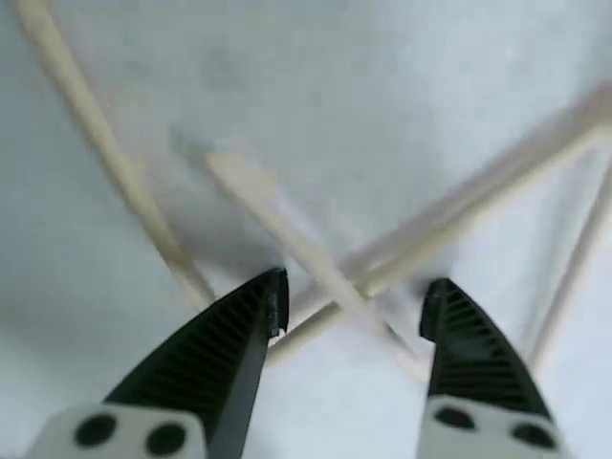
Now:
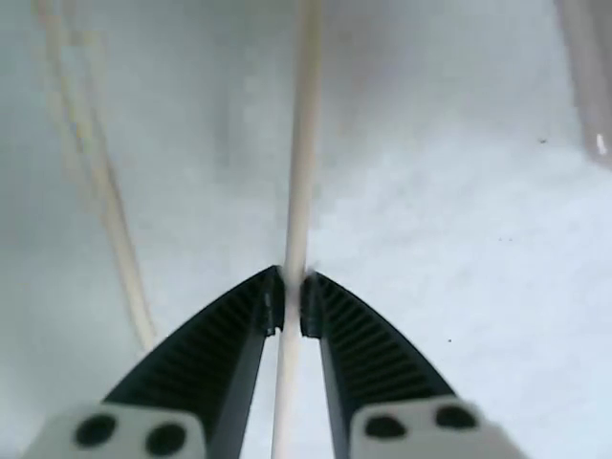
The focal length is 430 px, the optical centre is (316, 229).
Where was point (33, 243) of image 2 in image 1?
[47, 243]
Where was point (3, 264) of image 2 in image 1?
[24, 277]
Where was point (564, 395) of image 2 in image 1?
out of view
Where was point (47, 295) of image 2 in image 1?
[87, 302]
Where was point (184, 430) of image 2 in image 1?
on the gripper
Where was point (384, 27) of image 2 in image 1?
out of view
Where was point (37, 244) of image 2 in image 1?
[52, 243]
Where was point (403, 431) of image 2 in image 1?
on the gripper
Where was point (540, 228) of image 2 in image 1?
out of view
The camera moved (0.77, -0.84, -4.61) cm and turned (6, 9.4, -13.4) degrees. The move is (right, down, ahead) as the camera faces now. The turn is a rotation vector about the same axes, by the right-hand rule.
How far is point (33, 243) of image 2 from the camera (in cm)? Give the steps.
In image 1: (47, 243)
Lens distortion: small
With the camera's turn undone = (47, 243) rotated by (-6, -9.4, 13.4) degrees = (-64, 213)
Shift in x = -64 - 33 = -97 px
Pixels from centre = -64 - 316 = -380 px
Depth = (focal length * move right - pixels from centre * move ahead) / shift = (430 * 0.77 - (-380) * (-4.61)) / (-97) = (331.1 - 1751.8) / (-97) = -1420.7 / (-97) = 14.6 cm
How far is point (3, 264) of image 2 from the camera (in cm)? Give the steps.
In image 1: (24, 277)
Lens distortion: small
With the camera's turn undone = (24, 277) rotated by (-6, -9.4, 13.4) degrees = (-106, 244)
Shift in x = -106 - 3 = -109 px
Pixels from centre = -106 - 316 = -422 px
Depth = (focal length * move right - pixels from centre * move ahead) / shift = (430 * 0.77 - (-422) * (-4.61)) / (-109) = (331.1 - 1945.42) / (-109) = -1614.32 / (-109) = 14.8 cm
